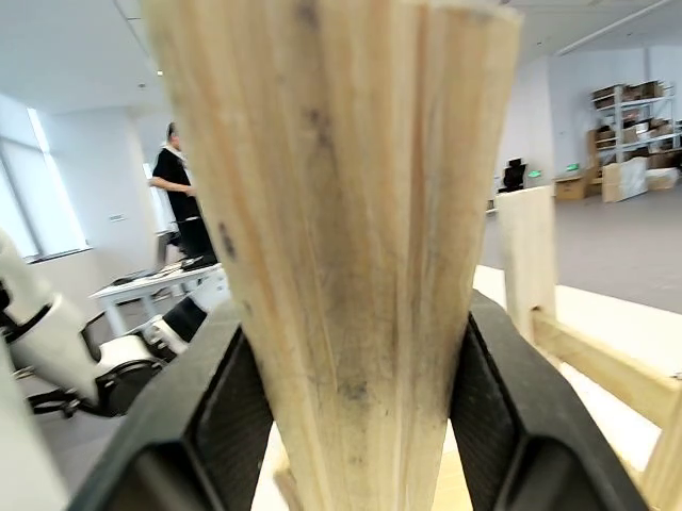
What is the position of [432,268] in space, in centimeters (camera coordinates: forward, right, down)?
(5.7, 1.4, -0.1)

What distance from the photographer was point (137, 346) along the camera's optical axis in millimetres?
360

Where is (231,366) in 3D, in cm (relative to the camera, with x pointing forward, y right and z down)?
(6.1, -2.3, 1.8)

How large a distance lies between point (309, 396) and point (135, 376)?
36.1 cm

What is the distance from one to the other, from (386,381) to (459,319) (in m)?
0.019

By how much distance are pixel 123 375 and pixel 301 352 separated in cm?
37.1

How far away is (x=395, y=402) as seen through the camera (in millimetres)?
70

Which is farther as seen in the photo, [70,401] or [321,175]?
[70,401]

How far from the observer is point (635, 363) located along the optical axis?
182 mm

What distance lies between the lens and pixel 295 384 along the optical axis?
0.221 feet

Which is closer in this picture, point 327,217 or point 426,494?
point 327,217

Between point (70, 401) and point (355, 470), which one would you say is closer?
point (355, 470)

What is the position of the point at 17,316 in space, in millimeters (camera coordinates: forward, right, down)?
(294, -307, 41)

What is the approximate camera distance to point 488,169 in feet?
0.178

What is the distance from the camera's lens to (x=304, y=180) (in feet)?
0.163

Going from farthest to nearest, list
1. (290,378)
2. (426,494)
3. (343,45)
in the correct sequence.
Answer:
(426,494) > (290,378) > (343,45)

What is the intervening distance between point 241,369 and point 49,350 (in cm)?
37.2

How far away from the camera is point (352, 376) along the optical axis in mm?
65

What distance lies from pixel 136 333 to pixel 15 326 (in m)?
0.104

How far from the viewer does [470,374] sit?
6.6 cm

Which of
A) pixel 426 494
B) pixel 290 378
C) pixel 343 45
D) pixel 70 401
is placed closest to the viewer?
pixel 343 45

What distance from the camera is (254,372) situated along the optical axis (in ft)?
0.229

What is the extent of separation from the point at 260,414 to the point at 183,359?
2.2cm
